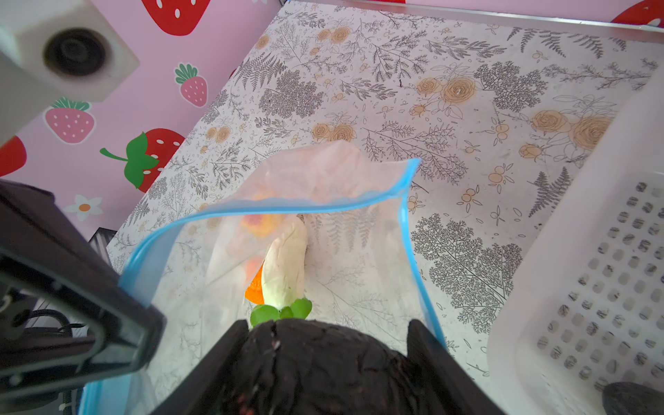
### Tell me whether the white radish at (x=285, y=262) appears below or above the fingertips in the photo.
In the photo, the white radish at (x=285, y=262) is above the fingertips.

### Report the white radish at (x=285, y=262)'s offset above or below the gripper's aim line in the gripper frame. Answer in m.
Go 0.084 m down.

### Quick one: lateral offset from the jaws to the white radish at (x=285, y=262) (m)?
Probably 0.045 m to the left.

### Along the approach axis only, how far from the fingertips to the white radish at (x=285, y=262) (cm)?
Estimated 14.0 cm.

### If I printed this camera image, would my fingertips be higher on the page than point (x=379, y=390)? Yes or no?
Yes.

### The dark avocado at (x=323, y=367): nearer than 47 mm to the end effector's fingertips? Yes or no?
Yes.

